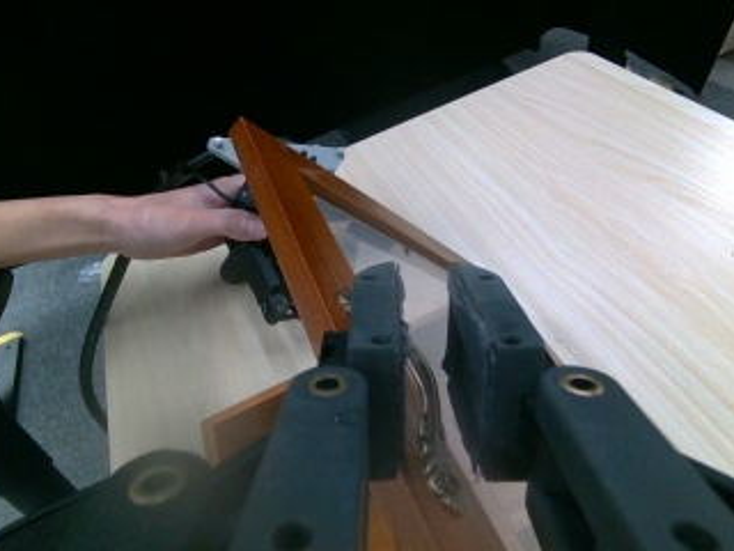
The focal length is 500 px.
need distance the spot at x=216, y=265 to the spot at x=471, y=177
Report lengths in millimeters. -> 257mm
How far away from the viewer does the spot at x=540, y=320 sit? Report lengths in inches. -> 14.1in
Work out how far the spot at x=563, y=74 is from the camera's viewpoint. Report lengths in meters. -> 0.563m
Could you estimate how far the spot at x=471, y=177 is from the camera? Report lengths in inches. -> 18.8in
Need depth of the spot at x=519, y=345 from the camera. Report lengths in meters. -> 0.076m
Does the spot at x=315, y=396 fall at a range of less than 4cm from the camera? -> no
